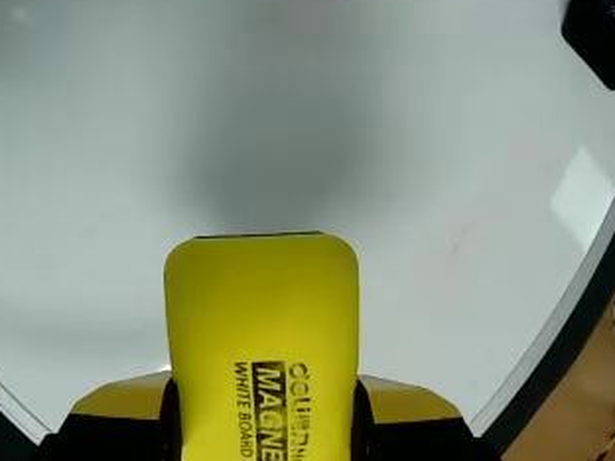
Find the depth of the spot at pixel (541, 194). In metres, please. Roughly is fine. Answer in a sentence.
Seen from the camera, the spot at pixel (541, 194) lies at a depth of 0.25 m.
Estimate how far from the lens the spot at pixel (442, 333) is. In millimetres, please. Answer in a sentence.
The spot at pixel (442, 333) lies at roughly 236 mm from the camera.
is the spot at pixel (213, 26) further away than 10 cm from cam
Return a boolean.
True
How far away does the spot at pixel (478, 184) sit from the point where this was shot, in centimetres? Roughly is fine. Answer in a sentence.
In camera coordinates, the spot at pixel (478, 184) has a depth of 24 cm.
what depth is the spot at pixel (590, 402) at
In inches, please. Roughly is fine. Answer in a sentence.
The spot at pixel (590, 402) appears at a camera distance of 11 in.
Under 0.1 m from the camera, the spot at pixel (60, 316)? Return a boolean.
False
